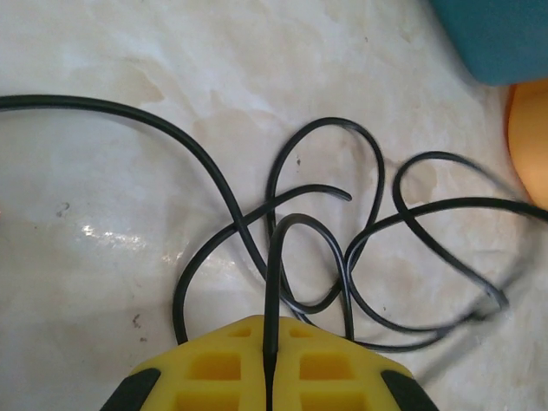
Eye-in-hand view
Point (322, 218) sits 14.2 cm from the camera.
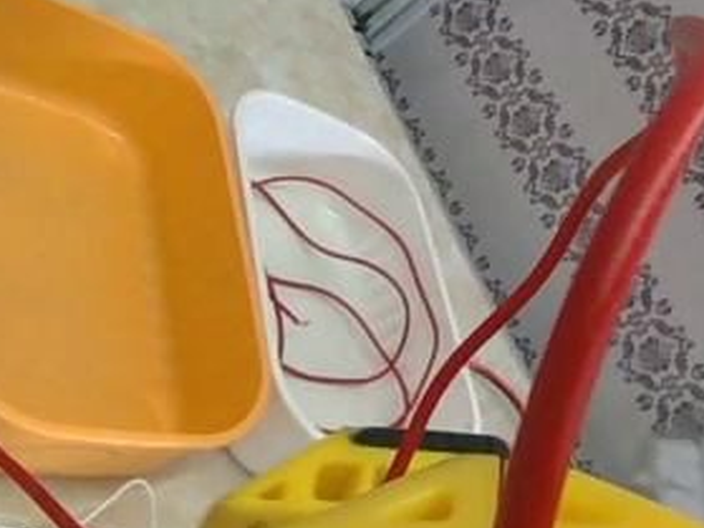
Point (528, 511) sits 6.0 cm from the camera.
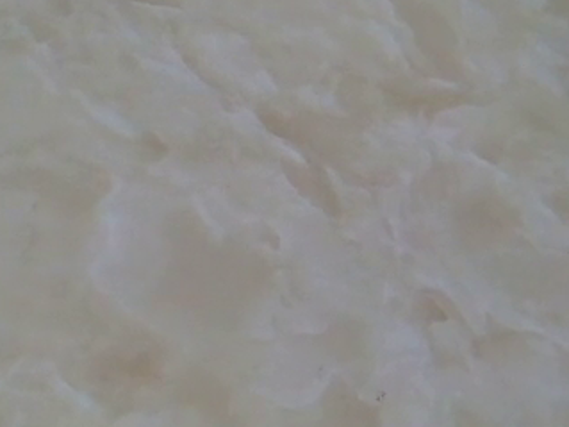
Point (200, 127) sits 27.1 cm from the camera.
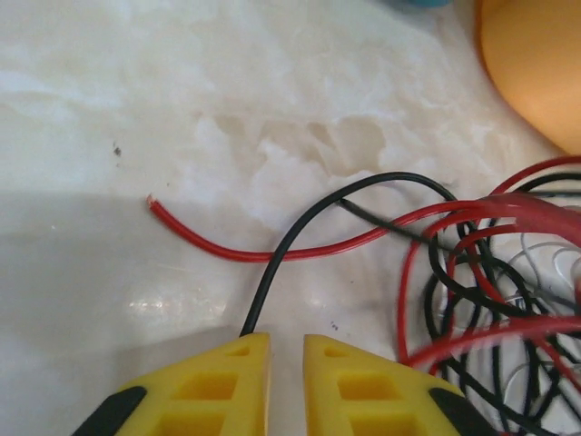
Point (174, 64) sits 11.0 cm from the camera.
